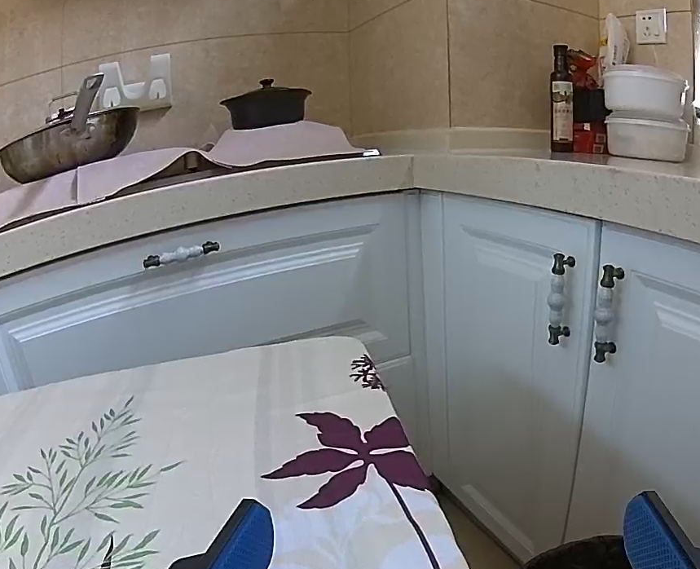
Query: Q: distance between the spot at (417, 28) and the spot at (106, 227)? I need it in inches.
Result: 29.2 inches
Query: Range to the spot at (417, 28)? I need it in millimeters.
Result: 990 millimeters
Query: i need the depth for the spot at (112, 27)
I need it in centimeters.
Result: 106.4 centimeters
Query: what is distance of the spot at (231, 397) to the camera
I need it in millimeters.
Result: 440 millimeters
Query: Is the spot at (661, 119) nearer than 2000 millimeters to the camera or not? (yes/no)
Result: Yes
